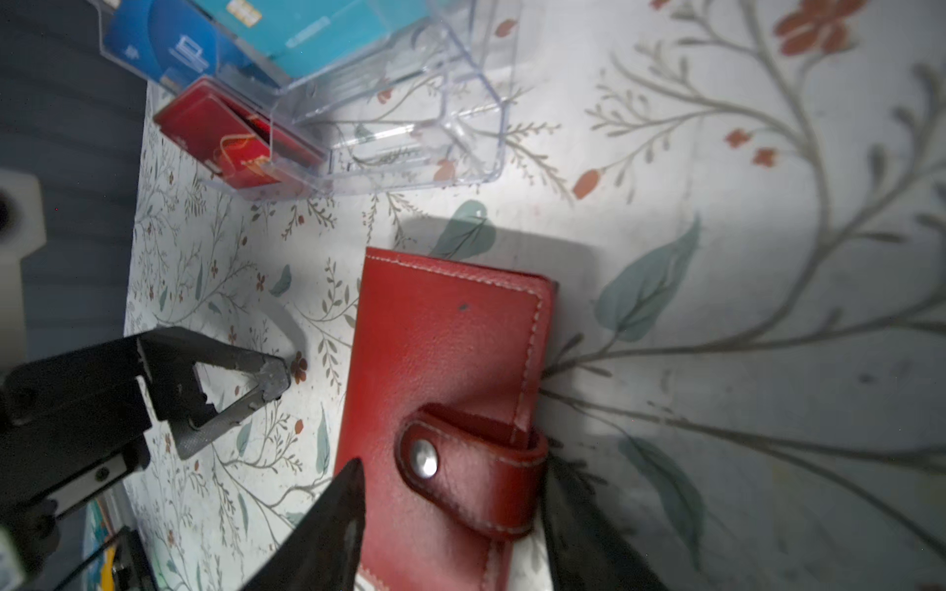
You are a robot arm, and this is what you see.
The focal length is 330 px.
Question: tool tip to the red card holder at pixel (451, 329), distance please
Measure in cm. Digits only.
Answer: 4.0

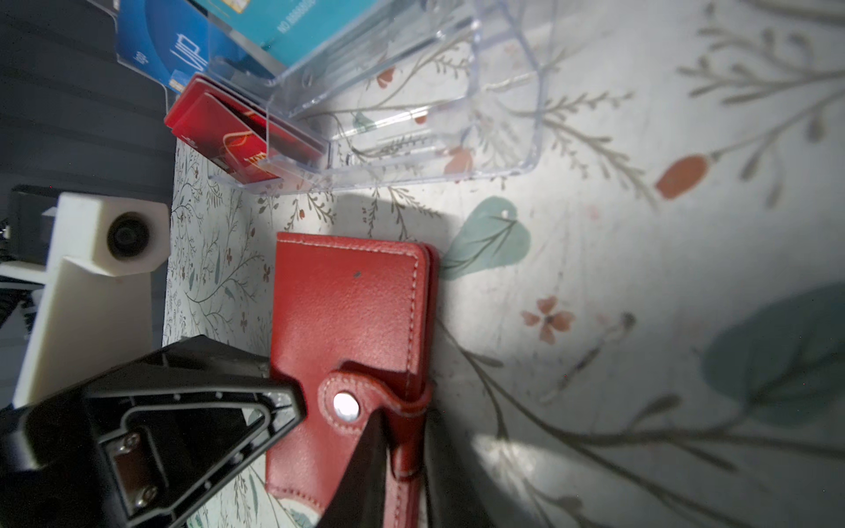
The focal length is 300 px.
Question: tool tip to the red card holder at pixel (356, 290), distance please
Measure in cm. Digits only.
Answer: 4.3

